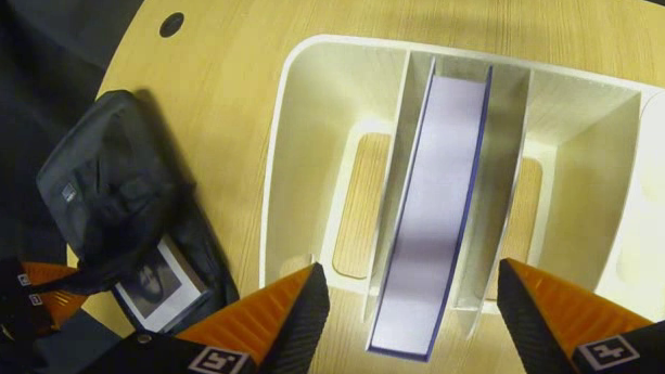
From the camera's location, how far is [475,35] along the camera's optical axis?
352 mm

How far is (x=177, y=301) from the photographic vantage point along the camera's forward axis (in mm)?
405

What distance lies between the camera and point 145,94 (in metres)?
0.520

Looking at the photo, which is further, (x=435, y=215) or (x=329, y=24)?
(x=329, y=24)

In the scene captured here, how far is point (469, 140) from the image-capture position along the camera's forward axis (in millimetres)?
139

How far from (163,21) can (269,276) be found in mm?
565

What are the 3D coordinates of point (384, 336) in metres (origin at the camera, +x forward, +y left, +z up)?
(0.141, -0.019, -0.075)

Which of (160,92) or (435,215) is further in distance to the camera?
(160,92)

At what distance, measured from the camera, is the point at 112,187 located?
1.412 ft

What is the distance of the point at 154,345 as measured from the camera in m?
0.084

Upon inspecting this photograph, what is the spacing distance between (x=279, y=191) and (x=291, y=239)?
0.064 metres

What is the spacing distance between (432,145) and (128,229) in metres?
0.464

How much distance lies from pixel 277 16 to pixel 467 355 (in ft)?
1.812

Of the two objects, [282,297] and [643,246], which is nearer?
[282,297]

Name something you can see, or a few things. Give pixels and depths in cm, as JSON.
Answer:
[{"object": "bookshelf", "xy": [310, 168], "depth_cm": 31.6}]

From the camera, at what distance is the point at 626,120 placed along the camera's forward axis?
0.171 m

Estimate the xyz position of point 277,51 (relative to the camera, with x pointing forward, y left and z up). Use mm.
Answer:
(441, 81, 203)

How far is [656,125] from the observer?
15.0 centimetres
